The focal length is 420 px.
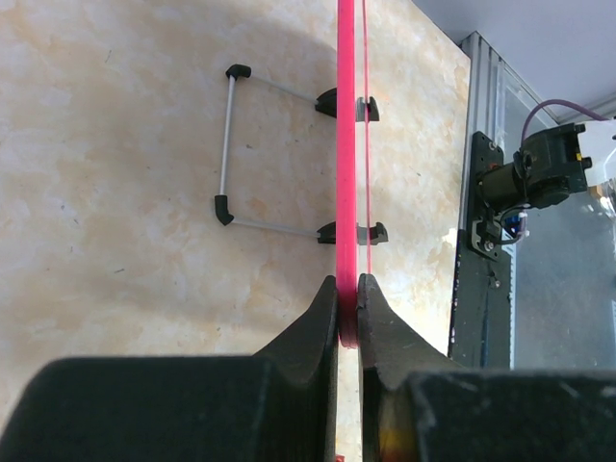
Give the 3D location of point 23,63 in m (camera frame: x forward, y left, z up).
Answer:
(0.309, 0.197, 0.117)

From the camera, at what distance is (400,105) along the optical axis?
0.539m

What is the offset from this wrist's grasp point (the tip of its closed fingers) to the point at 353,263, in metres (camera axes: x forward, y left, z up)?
(-0.018, 0.001, 0.009)

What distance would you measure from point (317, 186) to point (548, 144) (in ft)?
0.959

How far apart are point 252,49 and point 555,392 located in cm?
44.5

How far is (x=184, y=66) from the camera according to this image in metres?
0.377

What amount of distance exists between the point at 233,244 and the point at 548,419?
344mm

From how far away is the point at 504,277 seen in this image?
0.576 metres

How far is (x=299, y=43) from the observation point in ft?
1.515

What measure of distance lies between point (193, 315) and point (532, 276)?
0.529 metres

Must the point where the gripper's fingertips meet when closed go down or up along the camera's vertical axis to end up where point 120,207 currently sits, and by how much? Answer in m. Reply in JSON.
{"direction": "up", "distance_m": 0.037}

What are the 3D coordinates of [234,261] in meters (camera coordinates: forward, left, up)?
(0.360, 0.061, -0.026)

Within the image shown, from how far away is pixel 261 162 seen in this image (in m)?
0.399

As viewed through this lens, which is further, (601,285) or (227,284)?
(601,285)

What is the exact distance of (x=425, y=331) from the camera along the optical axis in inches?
18.42

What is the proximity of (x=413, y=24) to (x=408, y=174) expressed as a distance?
25.5 centimetres

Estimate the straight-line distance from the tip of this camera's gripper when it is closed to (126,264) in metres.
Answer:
0.221

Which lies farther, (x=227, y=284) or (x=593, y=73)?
(x=593, y=73)

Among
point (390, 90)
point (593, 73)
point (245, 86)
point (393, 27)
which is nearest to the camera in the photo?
point (245, 86)

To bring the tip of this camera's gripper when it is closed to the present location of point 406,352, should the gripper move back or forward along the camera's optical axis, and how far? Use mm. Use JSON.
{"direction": "back", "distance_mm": 69}

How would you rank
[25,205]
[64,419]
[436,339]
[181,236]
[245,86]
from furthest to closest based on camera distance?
[436,339]
[245,86]
[181,236]
[25,205]
[64,419]

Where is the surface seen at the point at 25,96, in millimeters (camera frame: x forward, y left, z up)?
(305, 193, 93)

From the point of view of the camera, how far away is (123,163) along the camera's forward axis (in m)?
0.330

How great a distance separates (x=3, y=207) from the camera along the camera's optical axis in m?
0.283

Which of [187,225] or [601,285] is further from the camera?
[601,285]

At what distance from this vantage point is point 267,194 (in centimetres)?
39.4

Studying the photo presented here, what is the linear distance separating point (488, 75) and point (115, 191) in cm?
63.6
